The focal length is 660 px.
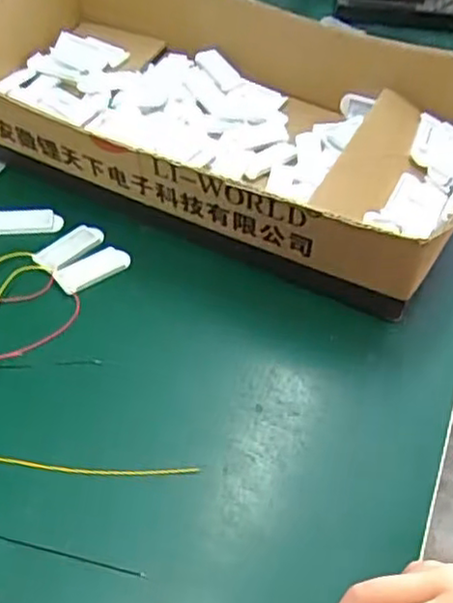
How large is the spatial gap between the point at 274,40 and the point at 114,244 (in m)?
0.24

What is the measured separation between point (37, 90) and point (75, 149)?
14.7cm

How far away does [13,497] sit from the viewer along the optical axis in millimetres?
368

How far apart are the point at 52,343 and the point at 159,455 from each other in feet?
0.37

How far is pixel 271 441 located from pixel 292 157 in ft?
0.90

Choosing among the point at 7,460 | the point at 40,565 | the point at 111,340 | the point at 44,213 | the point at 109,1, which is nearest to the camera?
the point at 40,565

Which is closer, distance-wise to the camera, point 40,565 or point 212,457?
point 40,565

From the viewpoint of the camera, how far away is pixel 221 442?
1.325ft

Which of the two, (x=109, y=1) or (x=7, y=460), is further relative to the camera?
(x=109, y=1)

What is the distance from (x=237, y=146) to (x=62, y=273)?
19.6 cm

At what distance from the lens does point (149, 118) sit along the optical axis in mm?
601

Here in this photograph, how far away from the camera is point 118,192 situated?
531 mm

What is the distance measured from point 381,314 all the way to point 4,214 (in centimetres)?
29.6

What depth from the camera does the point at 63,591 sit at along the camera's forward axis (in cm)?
33.6

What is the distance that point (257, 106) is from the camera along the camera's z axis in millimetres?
628

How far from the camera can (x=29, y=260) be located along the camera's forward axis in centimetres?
49.8

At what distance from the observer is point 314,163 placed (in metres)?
0.58

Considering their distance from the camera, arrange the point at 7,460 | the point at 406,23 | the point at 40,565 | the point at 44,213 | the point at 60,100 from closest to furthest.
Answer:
the point at 40,565
the point at 7,460
the point at 44,213
the point at 60,100
the point at 406,23

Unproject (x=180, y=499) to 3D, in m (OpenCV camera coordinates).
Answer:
(-0.027, 0.116, 0.374)

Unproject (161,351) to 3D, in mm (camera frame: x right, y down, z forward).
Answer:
(-43, 34, 437)

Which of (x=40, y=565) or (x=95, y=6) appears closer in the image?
(x=40, y=565)

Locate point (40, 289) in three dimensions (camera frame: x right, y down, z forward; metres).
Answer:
(-0.136, -0.007, 0.484)

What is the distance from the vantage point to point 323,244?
461mm
